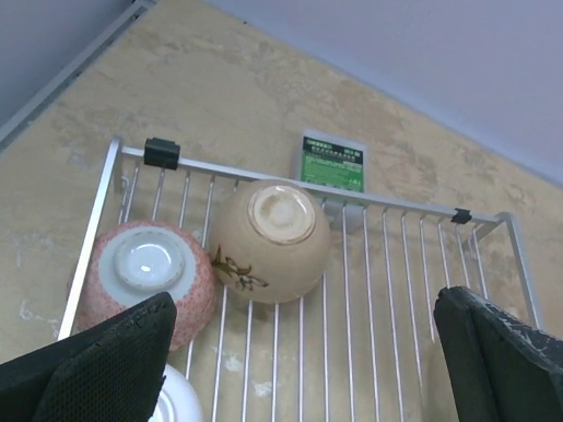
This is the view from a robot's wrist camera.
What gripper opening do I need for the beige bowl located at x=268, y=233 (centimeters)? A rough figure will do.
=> Something like 10 cm.
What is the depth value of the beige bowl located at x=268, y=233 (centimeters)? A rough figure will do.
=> I'd say 39 cm.
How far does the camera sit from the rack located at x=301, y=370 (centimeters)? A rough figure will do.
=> The rack located at x=301, y=370 sits about 45 cm away.
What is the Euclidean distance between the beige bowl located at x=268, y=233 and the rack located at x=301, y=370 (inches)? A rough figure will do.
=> It's about 6 in.
